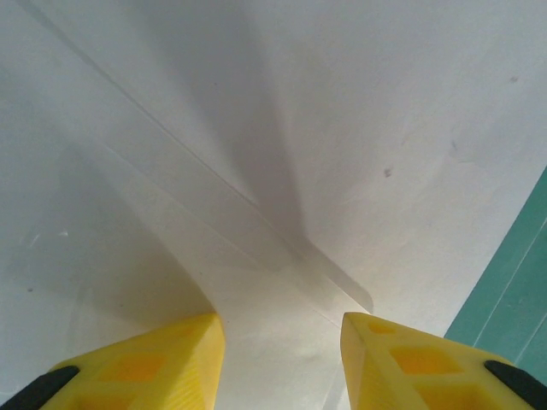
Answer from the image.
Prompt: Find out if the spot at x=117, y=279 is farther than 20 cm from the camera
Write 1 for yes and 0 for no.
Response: 0

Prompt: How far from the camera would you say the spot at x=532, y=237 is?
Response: It's roughly 10.5 cm from the lens.

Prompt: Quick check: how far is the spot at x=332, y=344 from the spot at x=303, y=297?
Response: 2.3 cm

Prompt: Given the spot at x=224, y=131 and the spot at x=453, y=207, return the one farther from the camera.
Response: the spot at x=453, y=207

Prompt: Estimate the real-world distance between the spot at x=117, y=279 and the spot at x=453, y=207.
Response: 8.9 cm

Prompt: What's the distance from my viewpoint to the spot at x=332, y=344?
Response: Looks like 10.5 cm.

